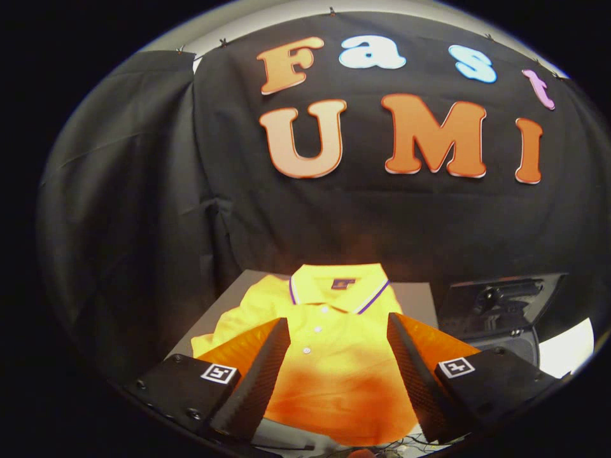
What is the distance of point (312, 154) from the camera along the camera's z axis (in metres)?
0.673

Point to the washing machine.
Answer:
(550, 353)

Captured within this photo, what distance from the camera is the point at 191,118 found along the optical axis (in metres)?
0.579

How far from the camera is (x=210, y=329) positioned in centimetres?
31.1

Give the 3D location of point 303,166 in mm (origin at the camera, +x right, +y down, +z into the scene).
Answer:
(-11, -255, 701)

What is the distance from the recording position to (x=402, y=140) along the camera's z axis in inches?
21.99

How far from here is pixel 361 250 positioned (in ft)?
2.526

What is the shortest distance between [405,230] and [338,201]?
0.903 feet

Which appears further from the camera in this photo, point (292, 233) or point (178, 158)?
point (292, 233)

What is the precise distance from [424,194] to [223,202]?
2.521 feet

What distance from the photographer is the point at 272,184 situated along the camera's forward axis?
0.777 metres

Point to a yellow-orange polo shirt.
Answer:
(331, 331)

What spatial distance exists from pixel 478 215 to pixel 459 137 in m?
0.344

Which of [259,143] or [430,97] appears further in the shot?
[259,143]

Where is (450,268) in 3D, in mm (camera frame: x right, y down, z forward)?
(579, 185, 660)

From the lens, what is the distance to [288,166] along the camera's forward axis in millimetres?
717

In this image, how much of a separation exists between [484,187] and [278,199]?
0.797 m

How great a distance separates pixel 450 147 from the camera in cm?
51.0
